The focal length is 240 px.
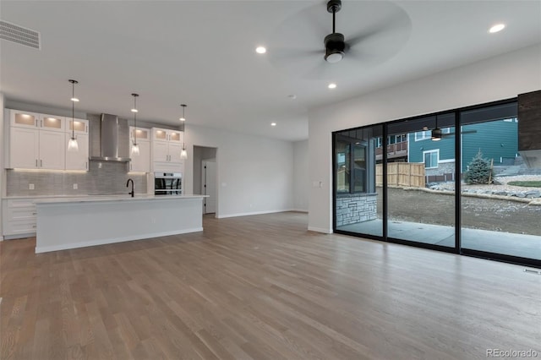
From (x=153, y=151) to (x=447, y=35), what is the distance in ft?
22.8

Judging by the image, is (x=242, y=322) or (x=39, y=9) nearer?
(x=242, y=322)

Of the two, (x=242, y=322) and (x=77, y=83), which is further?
(x=77, y=83)

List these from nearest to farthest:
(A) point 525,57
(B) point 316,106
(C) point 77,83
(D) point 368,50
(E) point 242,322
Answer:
(E) point 242,322 < (D) point 368,50 < (A) point 525,57 < (C) point 77,83 < (B) point 316,106

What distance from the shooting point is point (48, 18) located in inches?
107

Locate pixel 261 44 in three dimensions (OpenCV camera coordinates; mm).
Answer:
(-119, -1823, 3238)

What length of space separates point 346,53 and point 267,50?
4.04 ft

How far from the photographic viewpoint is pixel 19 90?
4.79m

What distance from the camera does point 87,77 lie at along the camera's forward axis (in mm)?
4227

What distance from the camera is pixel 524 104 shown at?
103 inches

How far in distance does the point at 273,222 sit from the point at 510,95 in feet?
18.8

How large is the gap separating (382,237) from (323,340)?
3649 millimetres

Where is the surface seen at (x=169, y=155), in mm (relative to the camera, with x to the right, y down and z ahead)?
(-3048, -727, 7273)

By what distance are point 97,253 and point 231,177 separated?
5076 millimetres

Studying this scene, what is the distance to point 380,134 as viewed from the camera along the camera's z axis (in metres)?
5.12

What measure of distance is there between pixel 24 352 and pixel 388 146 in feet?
18.6

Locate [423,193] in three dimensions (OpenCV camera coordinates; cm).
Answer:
(292, 27, 461)

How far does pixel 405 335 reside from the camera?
1919 mm

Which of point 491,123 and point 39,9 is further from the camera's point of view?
point 491,123

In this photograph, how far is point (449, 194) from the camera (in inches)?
166

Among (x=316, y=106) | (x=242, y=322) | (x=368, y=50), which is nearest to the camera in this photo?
(x=242, y=322)

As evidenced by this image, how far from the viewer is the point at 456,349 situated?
175 cm

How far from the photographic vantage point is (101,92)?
4.94 meters
